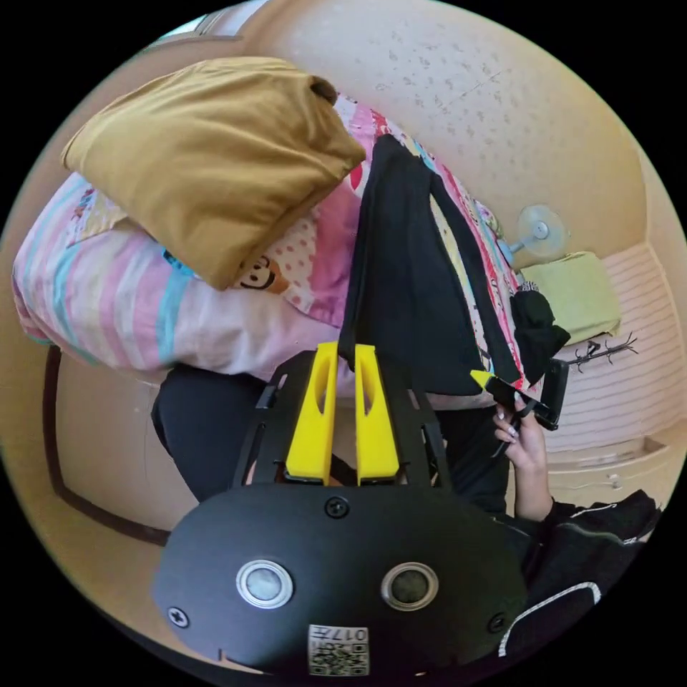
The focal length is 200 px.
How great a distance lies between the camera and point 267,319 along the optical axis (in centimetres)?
20.8

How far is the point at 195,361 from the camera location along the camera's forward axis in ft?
0.643

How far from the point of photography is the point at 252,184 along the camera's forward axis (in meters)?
0.112

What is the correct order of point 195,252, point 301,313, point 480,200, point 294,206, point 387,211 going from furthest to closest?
point 480,200
point 387,211
point 301,313
point 294,206
point 195,252

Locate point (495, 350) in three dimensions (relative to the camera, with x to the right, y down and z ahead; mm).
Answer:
(445, -4, 512)

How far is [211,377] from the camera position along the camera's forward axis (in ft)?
0.745

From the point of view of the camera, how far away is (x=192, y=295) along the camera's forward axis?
0.164m

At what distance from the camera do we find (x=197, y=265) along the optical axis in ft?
0.362

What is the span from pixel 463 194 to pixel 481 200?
418mm

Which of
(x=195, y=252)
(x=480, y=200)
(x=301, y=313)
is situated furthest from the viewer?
(x=480, y=200)

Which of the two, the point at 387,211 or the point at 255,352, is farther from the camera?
the point at 387,211

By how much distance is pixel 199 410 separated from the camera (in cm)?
21.1

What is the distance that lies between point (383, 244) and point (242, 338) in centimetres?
29.2

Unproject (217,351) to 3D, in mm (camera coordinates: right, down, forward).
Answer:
(-138, -1, 191)

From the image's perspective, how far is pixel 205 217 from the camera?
0.099m

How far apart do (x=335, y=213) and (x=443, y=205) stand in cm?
62.9

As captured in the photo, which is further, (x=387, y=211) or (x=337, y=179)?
(x=387, y=211)

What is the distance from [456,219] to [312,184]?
757mm

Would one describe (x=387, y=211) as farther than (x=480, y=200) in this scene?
No

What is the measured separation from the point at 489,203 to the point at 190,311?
7.793 feet

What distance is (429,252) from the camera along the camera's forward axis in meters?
0.403

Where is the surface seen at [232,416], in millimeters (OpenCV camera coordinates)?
(-146, 84, 229)

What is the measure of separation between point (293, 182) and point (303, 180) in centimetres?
1.4
